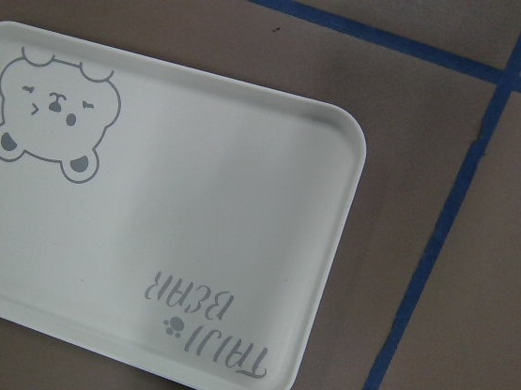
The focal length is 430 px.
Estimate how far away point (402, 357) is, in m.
0.305
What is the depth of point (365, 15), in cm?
30.1
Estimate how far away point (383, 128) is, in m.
0.301
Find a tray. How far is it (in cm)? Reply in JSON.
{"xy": [138, 208], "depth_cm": 32.9}
